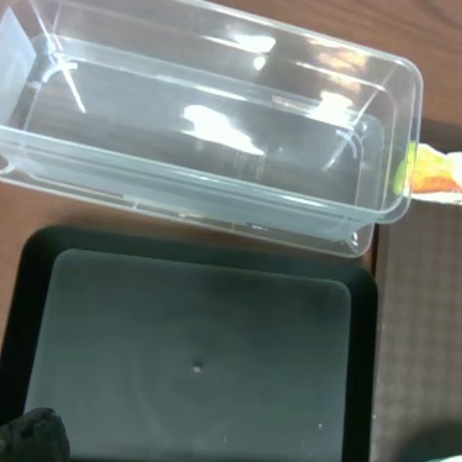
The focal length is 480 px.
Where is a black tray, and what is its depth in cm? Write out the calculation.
Position in the image: (193, 345)
Edges: (2, 352), (370, 400)
Apparent size = √((370 − 2)² + (400 − 352)²) = 371 px
Actual size ≈ 28.6 cm
Depth = focal length × actual size ÷ apparent size = 480 × 28.6 ÷ 371 = 37.0 cm
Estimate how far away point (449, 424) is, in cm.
40.3
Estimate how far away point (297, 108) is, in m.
0.435
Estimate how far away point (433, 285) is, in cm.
42.7
